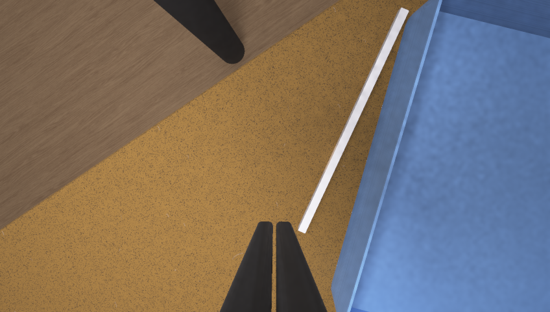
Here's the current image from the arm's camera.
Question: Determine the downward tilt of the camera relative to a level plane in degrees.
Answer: 83°

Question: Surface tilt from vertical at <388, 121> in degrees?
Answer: 0°

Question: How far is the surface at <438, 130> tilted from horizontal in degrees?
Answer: 0°

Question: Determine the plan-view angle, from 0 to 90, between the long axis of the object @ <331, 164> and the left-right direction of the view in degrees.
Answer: 66°

